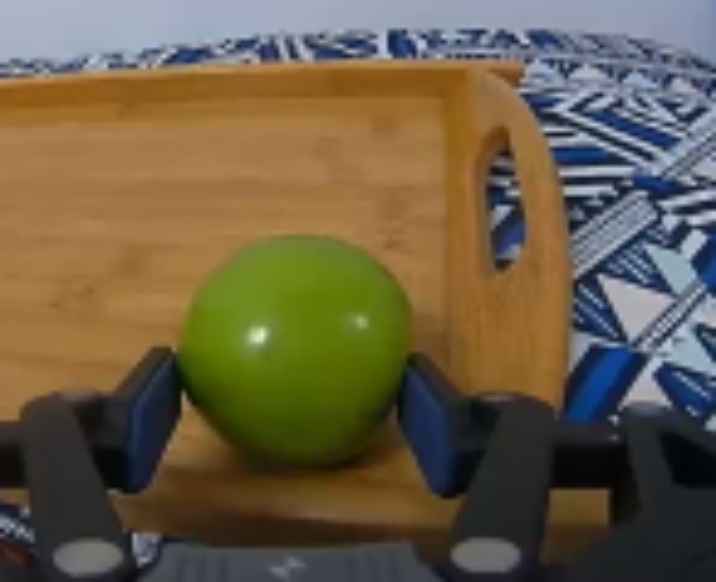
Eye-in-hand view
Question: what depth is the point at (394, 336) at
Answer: 13.4 centimetres.

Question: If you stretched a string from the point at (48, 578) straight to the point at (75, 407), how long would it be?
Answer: 4.2 centimetres.

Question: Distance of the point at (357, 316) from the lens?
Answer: 13.0 centimetres.

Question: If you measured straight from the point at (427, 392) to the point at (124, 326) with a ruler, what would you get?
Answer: 13.5 centimetres.

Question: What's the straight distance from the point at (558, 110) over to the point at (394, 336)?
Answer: 26.4 centimetres.

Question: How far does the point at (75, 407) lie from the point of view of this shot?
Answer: 9.4 centimetres.

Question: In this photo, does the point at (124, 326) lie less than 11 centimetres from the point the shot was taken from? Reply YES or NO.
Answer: NO.

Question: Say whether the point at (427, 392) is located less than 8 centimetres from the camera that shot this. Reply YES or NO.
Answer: NO.

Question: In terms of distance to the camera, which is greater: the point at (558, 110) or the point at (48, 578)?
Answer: The point at (558, 110).

